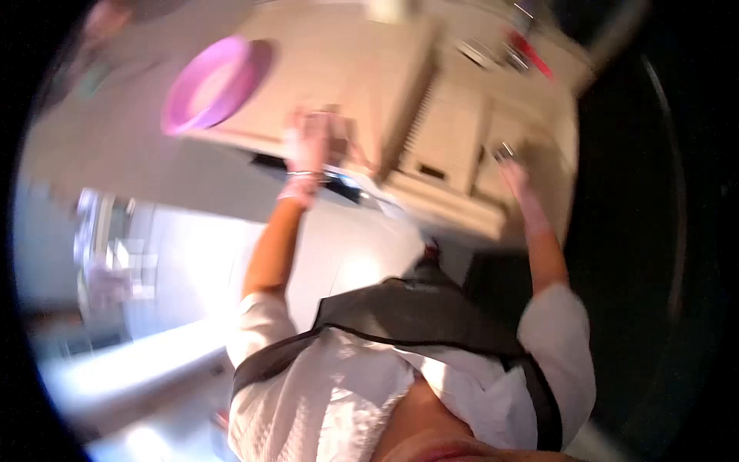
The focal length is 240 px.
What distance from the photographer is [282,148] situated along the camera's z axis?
40.3 centimetres

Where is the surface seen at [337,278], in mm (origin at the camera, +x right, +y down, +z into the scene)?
(-243, 281, 1426)

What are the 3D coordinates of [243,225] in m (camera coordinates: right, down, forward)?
(-0.693, -0.038, 1.092)

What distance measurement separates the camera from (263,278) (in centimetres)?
30.5

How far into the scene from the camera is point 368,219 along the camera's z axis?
4.665 ft

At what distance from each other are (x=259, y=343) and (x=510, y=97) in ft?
3.468

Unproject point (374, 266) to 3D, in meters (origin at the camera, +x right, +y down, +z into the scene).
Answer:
(-0.012, 0.204, 1.417)

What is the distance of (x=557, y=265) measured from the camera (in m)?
0.337

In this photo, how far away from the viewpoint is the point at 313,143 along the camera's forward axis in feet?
1.239

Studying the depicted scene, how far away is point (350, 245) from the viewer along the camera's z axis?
55.81 inches

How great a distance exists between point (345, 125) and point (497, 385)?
1.654 ft

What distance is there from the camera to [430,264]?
4.337 feet

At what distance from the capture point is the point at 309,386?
182mm

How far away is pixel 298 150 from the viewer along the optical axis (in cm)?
37.8
